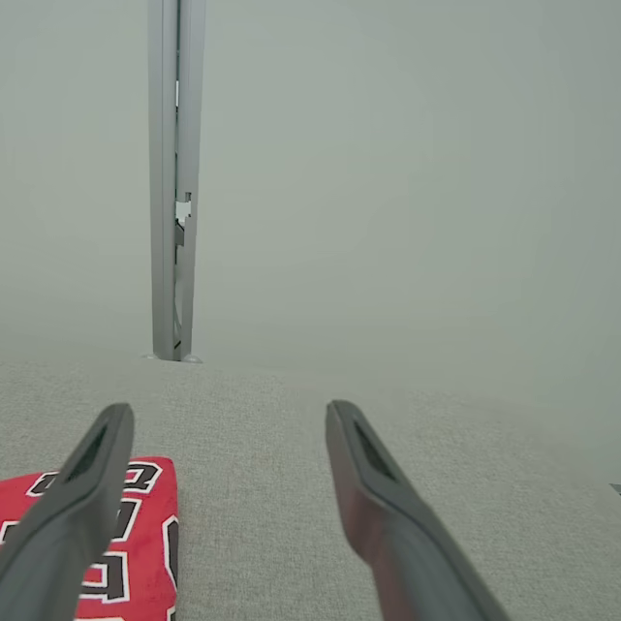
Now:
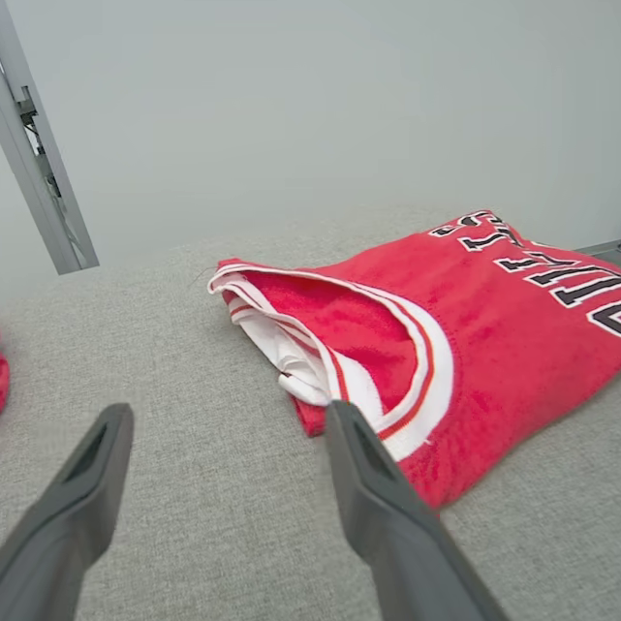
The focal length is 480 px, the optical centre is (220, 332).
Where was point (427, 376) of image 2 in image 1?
hidden
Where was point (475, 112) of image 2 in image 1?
[575, 329]
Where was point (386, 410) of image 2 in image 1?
out of view
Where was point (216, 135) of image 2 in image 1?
[328, 274]
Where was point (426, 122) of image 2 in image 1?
[525, 323]
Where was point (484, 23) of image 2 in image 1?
[605, 257]
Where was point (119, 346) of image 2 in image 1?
[201, 460]
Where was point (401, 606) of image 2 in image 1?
on the gripper
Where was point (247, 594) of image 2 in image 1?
out of view
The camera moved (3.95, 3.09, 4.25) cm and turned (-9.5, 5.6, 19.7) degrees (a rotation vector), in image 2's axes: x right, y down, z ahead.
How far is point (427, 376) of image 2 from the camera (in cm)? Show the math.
Same point in image 1: hidden, so can't triangulate
Estimated depth ≈ 19.7 cm
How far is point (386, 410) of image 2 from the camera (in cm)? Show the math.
Same point in image 1: out of view, so can't triangulate
Estimated depth ≈ 19.2 cm
